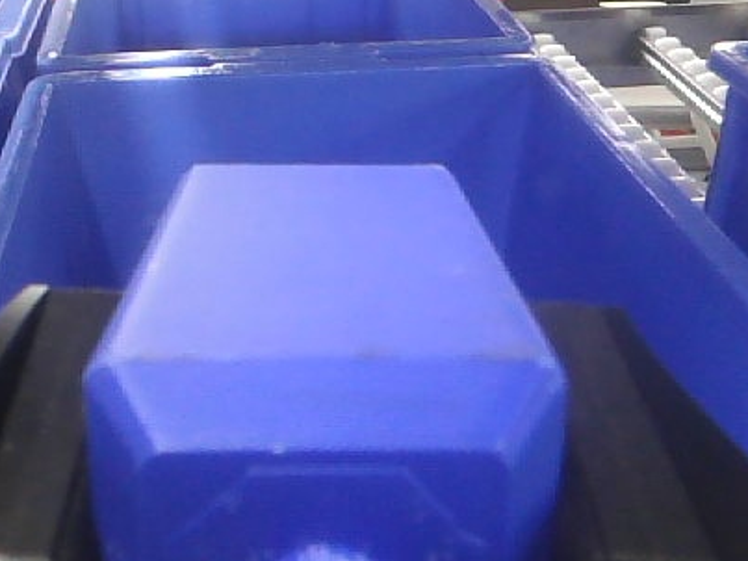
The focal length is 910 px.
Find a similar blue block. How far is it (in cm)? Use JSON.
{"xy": [325, 389], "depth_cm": 7.6}
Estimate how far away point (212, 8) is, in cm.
103.8
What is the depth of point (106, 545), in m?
0.08
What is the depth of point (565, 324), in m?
0.10
